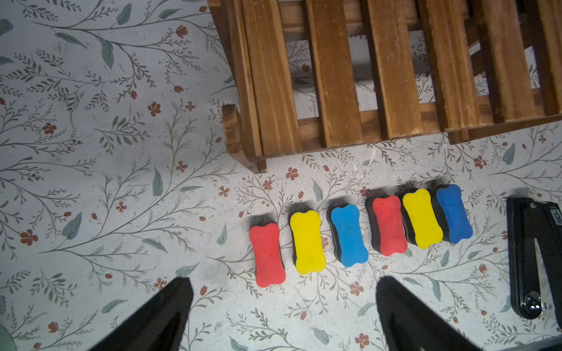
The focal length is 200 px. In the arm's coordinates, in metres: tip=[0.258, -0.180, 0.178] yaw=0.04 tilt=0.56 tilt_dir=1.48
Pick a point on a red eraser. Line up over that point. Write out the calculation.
Red eraser: at (264, 235)
Spot straight below the gripper: (270, 230)
Error right in the picture ~ -0.008 m
Error up in the picture ~ -0.006 m
Picture right, in the arm's axes = (cos(yaw), sin(yaw)) = (cos(0.04), sin(0.04)) = (0.999, 0.040)
Picture up, in the arm's axes = (-sin(yaw), cos(yaw)) = (-0.040, 0.999)
Move = error right * picture right + error up * picture up = -0.008 * (0.999, 0.040) + (-0.006) * (-0.040, 0.999) = (-0.008, -0.006) m
Goal = tip + move = (0.258, -0.180) + (-0.008, -0.006) = (0.250, -0.186) m
Distance to move = sqrt((-0.008)**2 + (-0.006)**2) = 0.010 m
Lined up to begin with (within 0.02 m)? 0.010 < 0.02, so yes
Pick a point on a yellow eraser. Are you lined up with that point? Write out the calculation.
Yellow eraser: at (309, 257)
Spot straight below the gripper: (270, 230)
Error right in the picture ~ 0.047 m
Error up in the picture ~ -0.032 m
Picture right, in the arm's axes = (cos(yaw), sin(yaw)) = (cos(0.04), sin(0.04)) = (0.999, 0.040)
Picture up, in the arm's axes = (-sin(yaw), cos(yaw)) = (-0.040, 0.999)
Move = error right * picture right + error up * picture up = 0.047 * (0.999, 0.040) + (-0.032) * (-0.040, 0.999) = (0.048, -0.030) m
Goal = tip + move = (0.258, -0.180) + (0.048, -0.030) = (0.306, -0.210) m
Distance to move = sqrt(0.048**2 + (-0.030)**2) = 0.057 m
Lined up (within 0.02 m)? 0.057 >= 0.02, so no
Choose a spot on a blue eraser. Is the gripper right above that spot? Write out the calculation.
Blue eraser: at (352, 252)
Spot straight below the gripper: (270, 230)
Error right in the picture ~ 0.101 m
Error up in the picture ~ -0.027 m
Picture right, in the arm's axes = (cos(yaw), sin(yaw)) = (cos(0.04), sin(0.04)) = (0.999, 0.040)
Picture up, in the arm's axes = (-sin(yaw), cos(yaw)) = (-0.040, 0.999)
Move = error right * picture right + error up * picture up = 0.101 * (0.999, 0.040) + (-0.027) * (-0.040, 0.999) = (0.102, -0.023) m
Goal = tip + move = (0.258, -0.180) + (0.102, -0.023) = (0.360, -0.203) m
Distance to move = sqrt(0.102**2 + (-0.023)**2) = 0.105 m
Lined up (within 0.02 m)? 0.105 >= 0.02, so no
